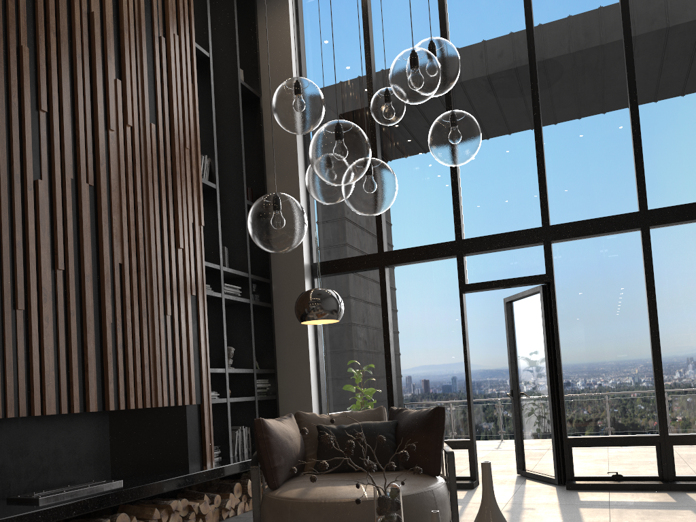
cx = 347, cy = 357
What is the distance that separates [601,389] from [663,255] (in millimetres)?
1350

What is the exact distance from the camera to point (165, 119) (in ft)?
16.5

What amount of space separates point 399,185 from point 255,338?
2.34m

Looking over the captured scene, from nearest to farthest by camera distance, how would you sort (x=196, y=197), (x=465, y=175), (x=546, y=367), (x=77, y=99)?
(x=77, y=99) → (x=196, y=197) → (x=546, y=367) → (x=465, y=175)

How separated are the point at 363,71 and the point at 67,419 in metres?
4.90

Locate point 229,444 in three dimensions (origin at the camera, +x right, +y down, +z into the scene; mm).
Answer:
(-1155, 841, 5795)

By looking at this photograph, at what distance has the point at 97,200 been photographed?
430cm

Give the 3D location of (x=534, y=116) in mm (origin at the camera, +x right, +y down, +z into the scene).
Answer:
(1836, -2374, 5854)

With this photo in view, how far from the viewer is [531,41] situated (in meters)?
5.89

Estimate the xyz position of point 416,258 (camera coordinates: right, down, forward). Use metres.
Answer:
(0.72, -1.05, 6.30)

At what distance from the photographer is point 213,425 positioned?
5875 mm

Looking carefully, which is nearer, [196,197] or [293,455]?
[293,455]

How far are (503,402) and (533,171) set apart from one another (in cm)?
1811

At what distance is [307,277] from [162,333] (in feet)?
7.46

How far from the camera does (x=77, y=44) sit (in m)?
4.20

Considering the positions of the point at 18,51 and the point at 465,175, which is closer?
the point at 18,51

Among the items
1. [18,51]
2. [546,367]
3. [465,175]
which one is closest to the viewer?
[18,51]

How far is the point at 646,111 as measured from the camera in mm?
5553

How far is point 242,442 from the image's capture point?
614 cm

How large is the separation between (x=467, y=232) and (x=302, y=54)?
2963 millimetres

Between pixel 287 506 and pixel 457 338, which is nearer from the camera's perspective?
pixel 287 506

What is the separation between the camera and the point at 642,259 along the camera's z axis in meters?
5.53

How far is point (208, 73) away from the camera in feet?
19.7
